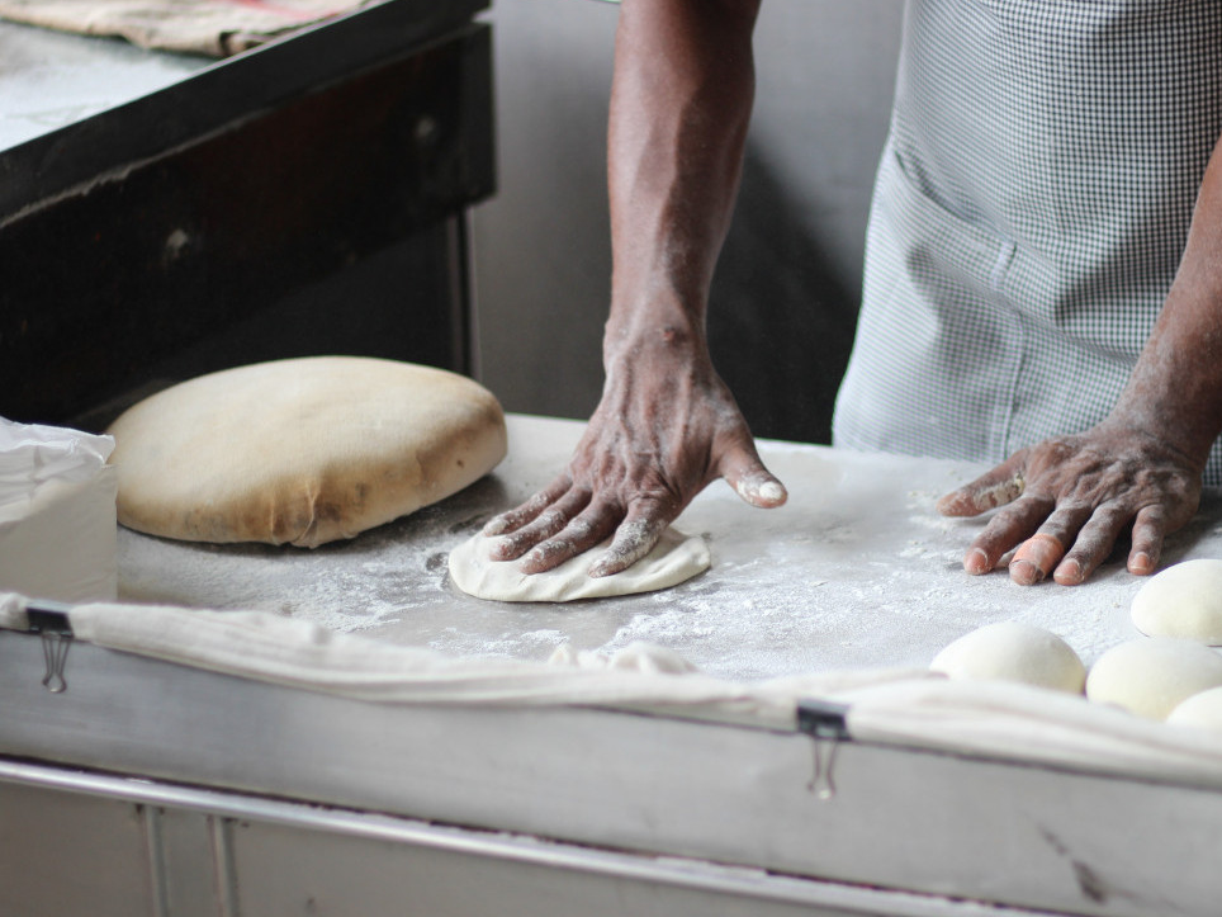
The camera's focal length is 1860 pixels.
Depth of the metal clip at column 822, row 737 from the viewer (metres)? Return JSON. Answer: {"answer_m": 1.01}
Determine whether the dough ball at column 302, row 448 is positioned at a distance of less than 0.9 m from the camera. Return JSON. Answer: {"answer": false}
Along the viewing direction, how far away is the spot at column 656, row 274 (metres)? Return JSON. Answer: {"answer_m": 1.66}
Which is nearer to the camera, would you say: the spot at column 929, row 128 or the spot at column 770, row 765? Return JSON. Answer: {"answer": "spot at column 770, row 765"}
